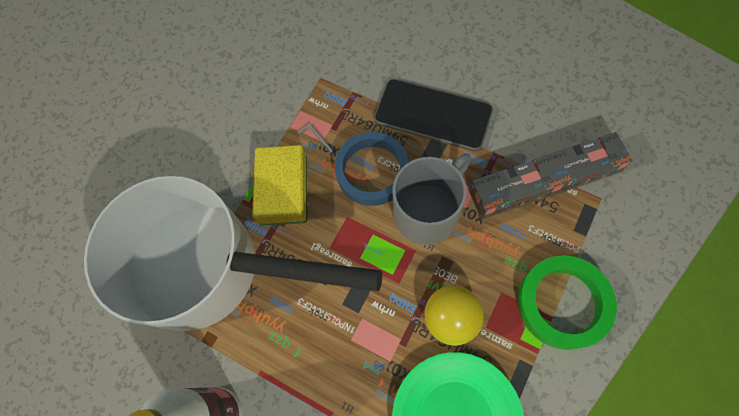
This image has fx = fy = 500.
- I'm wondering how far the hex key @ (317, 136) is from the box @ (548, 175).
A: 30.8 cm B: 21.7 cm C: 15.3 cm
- A: 30.8 cm
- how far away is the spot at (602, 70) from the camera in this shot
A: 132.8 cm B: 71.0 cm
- B: 71.0 cm
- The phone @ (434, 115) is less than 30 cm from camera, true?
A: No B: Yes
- A: No
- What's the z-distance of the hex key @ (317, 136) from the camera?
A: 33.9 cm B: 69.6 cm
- B: 69.6 cm
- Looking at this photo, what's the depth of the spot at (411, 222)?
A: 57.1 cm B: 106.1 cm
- A: 57.1 cm
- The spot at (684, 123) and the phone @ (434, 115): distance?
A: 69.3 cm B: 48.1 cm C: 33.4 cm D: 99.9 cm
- C: 33.4 cm
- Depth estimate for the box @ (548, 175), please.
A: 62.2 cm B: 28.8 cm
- A: 62.2 cm
